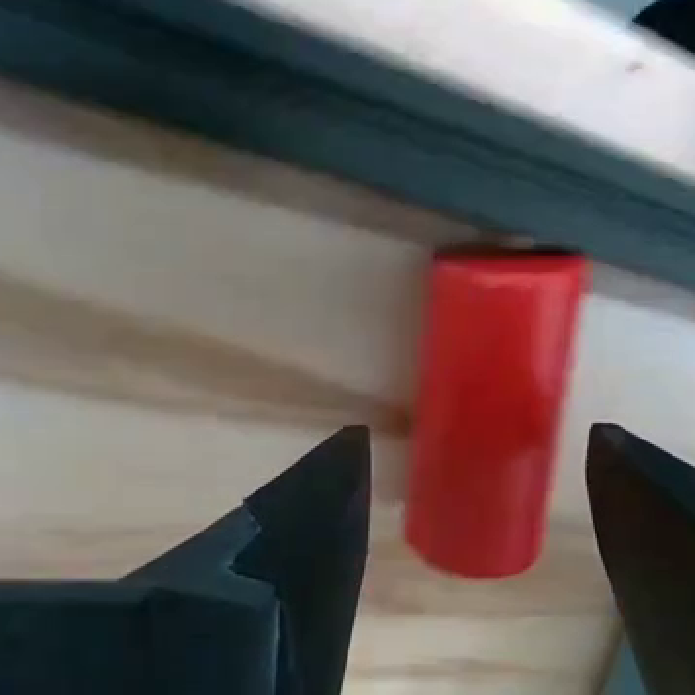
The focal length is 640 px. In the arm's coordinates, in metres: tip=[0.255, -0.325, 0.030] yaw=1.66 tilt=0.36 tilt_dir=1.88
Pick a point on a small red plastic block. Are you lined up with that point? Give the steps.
Small red plastic block: pixel (494, 410)
Spot straight below the gripper: (452, 435)
Offset right in the image: about 0.007 m
Offset up in the image: about 0.005 m
Image right, in the arm's axes = (cos(yaw), sin(yaw)) = (cos(1.66), sin(1.66)) = (-0.089, 0.996)
Image up, in the arm's axes = (-sin(yaw), cos(yaw)) = (-0.996, -0.089)
Move = offset right * image right + offset up * image up = 0.007 * (-0.089, 0.996) + 0.005 * (-0.996, -0.089) = (-0.006, 0.007) m
Goal = tip + move = (0.255, -0.325) + (-0.006, 0.007) = (0.249, -0.318) m
Distance to move = sqrt((-0.006)^2 + 0.007^2) = 0.009 m
Lined up (within 0.02 m)? 0.009 < 0.02, so yes
